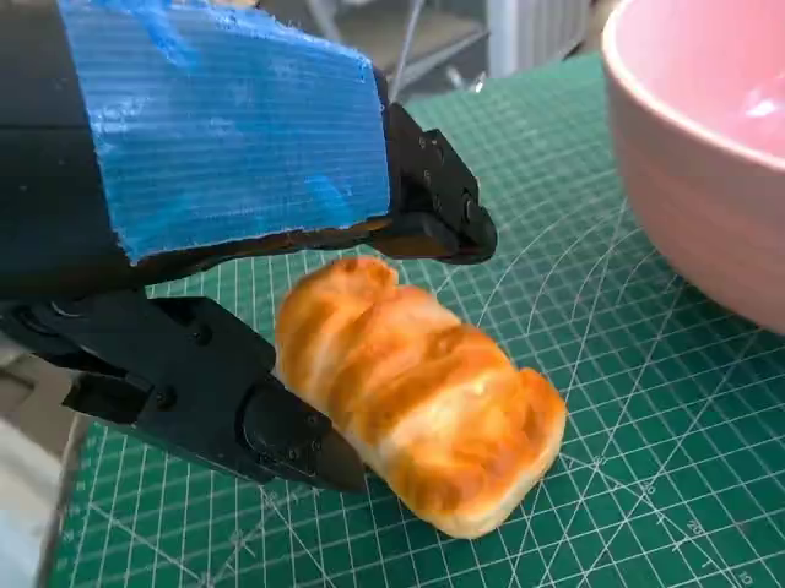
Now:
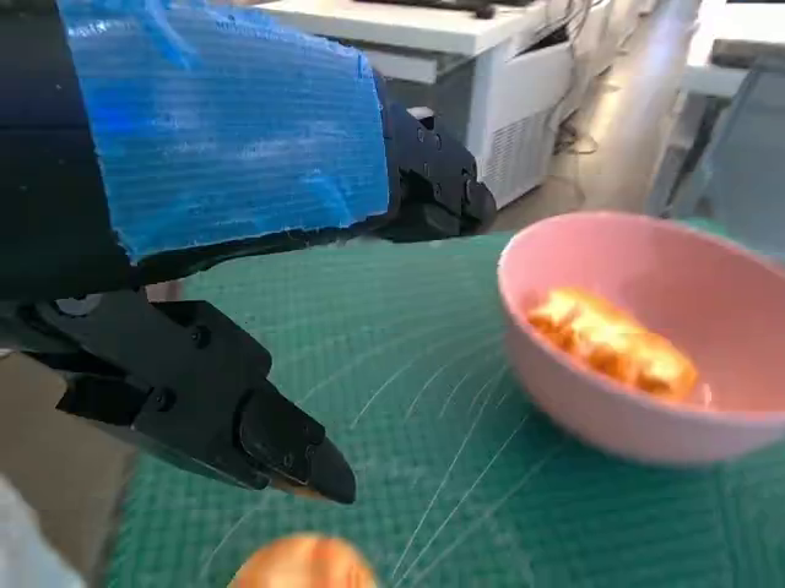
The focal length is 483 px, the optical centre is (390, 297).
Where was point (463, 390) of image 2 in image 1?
[555, 281]
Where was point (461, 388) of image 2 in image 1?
[552, 280]
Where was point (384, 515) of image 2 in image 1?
hidden
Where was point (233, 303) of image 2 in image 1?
hidden
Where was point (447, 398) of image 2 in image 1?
[532, 298]
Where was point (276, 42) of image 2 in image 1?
on the gripper
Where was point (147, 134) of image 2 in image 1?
on the gripper
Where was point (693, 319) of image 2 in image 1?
out of view
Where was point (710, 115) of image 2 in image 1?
out of view
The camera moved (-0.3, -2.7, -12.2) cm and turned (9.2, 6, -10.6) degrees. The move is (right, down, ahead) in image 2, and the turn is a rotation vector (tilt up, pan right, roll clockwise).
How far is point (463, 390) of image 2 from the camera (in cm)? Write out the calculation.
In image 1: (555, 281)
Lens distortion: small
Corrected for the turn = (555, 281) rotated by (-9.2, -6, 10.6) degrees = (495, 383)
Disparity in x = 495 − 463 = 32 px
Pixels from centre = 495 − 390 = 105 px
Depth = (focal length × move right − pixels from centre × move ahead) / disparity = (483 × (-0.3) − 105 × (-12.2)) / 32 = (-144.9 − (-1281)) / 32 = 1136.1 / 32 = 35.5 cm
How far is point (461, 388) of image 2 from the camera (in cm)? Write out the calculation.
In image 1: (552, 280)
Lens distortion: small
Corrected for the turn = (552, 280) rotated by (-9.2, -6, 10.6) degrees = (492, 382)
Disparity in x = 492 − 461 = 31 px
Pixels from centre = 492 − 390 = 102 px
Depth = (focal length × move right − pixels from centre × move ahead) / disparity = (483 × (-0.3) − 102 × (-12.2)) / 31 = (-144.9 − (-1244.4)) / 31 = 1099.5 / 31 = 35.5 cm
